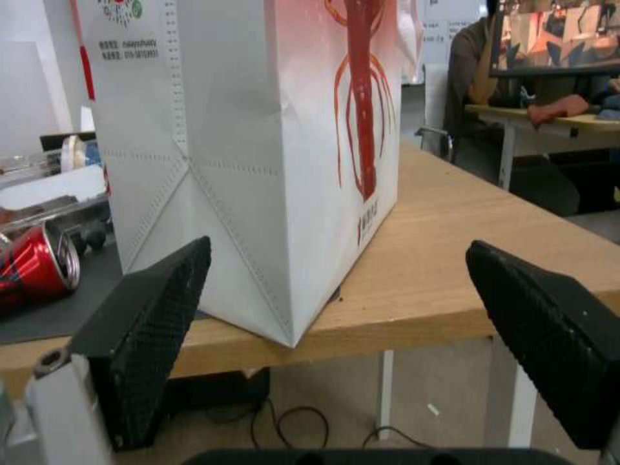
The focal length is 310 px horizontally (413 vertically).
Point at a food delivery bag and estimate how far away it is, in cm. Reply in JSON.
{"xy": [258, 161], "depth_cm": 19.0}
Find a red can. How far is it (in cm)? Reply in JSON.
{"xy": [35, 268], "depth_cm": 26.4}
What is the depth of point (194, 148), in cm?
21.7
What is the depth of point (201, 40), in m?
0.192
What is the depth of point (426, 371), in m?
1.239
